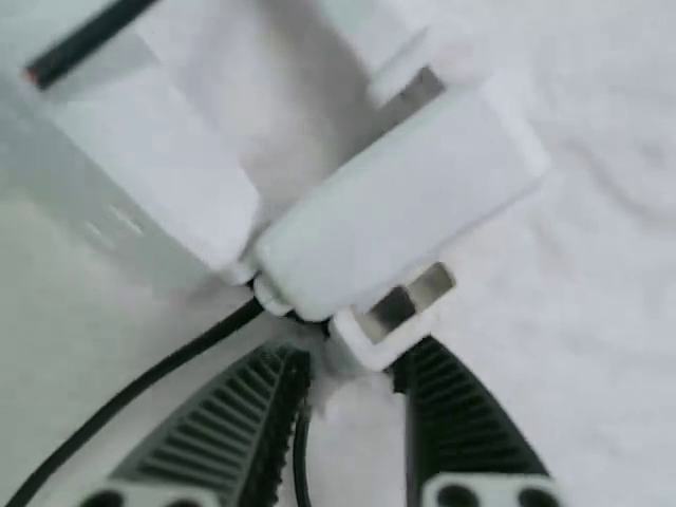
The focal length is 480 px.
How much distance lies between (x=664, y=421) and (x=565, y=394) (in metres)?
0.035

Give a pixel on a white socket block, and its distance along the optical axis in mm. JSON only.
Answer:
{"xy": [400, 201], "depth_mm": 95}

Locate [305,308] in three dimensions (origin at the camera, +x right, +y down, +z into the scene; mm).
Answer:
(-5, 13, 103)

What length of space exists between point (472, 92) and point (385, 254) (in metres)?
0.035

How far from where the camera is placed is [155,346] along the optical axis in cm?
12.4

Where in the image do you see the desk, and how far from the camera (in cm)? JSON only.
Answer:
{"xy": [592, 349], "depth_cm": 13.2}

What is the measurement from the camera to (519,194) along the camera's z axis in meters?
0.095

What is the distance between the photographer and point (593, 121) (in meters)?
0.105

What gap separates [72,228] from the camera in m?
0.109

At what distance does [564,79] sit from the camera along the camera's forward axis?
0.102 m

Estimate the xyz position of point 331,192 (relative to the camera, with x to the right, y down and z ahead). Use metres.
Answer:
(0.001, -0.011, 0.095)

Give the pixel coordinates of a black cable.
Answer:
(160, 373)

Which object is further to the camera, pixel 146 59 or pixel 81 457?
pixel 81 457

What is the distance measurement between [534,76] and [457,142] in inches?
1.09

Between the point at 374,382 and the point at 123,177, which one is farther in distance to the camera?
the point at 374,382

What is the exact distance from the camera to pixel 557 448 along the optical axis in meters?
0.146

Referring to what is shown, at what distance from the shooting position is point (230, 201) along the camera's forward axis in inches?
3.97

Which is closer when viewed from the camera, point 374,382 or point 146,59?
point 146,59

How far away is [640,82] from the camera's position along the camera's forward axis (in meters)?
0.103

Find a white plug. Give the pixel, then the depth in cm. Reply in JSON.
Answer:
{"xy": [394, 307], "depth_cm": 11.2}
